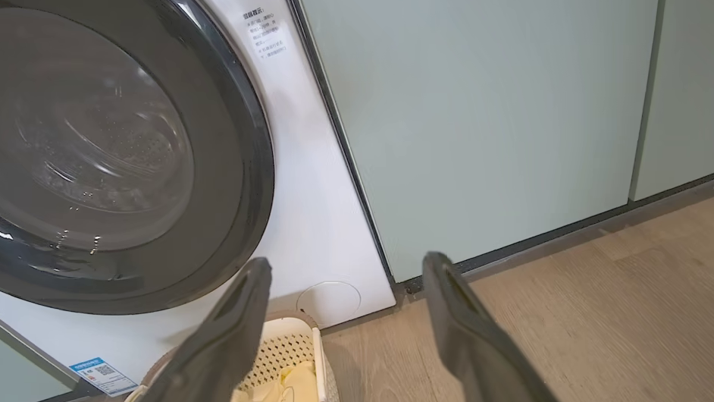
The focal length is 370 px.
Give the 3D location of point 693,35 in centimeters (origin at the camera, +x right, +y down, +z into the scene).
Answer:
(43.7, -21.6, 48.0)

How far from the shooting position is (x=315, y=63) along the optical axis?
0.420 m

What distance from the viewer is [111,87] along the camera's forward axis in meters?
0.401

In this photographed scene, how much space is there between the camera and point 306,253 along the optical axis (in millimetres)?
563

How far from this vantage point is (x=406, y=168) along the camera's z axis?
1.684ft

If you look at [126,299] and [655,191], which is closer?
[126,299]

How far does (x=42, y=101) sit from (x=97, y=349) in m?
0.428

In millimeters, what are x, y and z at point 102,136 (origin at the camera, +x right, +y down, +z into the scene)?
(-303, -77, 434)

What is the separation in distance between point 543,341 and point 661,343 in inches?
6.06

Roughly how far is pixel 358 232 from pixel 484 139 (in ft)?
0.723

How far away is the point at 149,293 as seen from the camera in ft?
1.669

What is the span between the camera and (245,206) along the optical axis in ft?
1.490

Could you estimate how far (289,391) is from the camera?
1.782 ft

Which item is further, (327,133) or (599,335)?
(599,335)

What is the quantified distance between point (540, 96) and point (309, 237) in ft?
1.198

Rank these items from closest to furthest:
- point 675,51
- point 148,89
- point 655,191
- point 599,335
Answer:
point 148,89 → point 675,51 → point 599,335 → point 655,191

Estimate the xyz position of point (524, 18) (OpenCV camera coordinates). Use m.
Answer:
(0.191, -0.208, 0.433)

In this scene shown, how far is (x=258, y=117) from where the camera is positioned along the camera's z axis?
39.4 cm

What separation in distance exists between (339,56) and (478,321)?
1.284 ft

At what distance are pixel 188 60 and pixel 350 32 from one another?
170mm

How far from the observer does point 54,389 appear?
64.5cm

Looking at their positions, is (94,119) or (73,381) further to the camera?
(73,381)

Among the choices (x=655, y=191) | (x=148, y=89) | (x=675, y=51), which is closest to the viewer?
(x=148, y=89)
